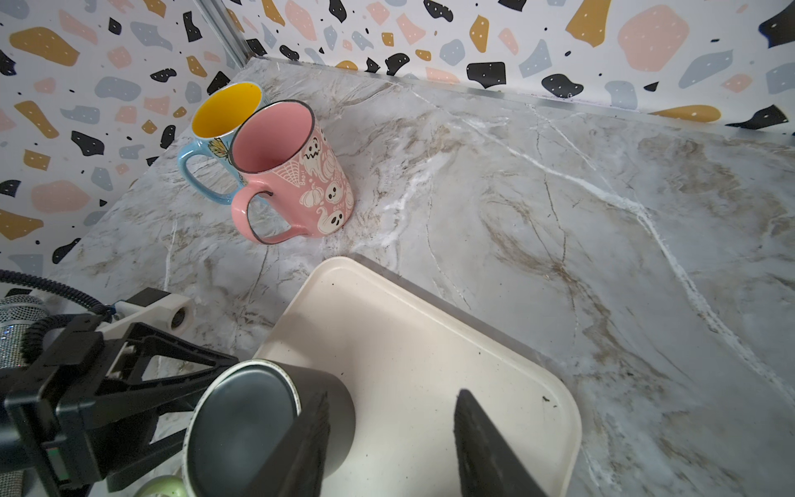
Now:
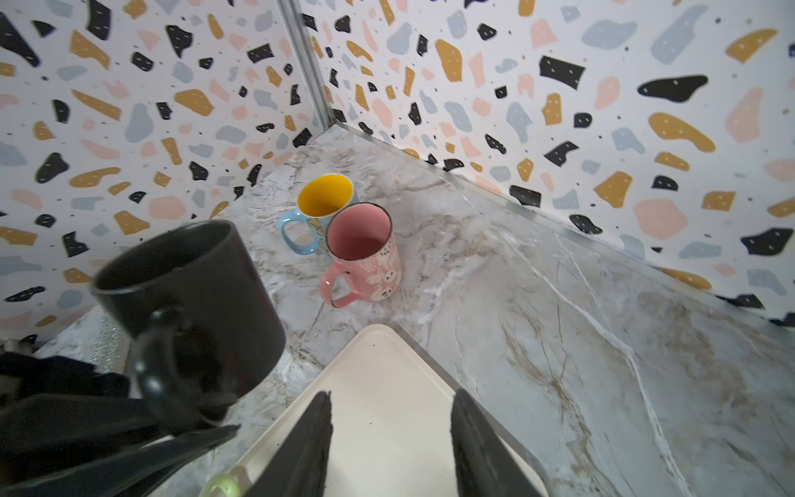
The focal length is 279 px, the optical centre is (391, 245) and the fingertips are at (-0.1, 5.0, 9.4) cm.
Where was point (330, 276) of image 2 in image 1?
[243, 201]
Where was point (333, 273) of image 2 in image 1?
[247, 196]
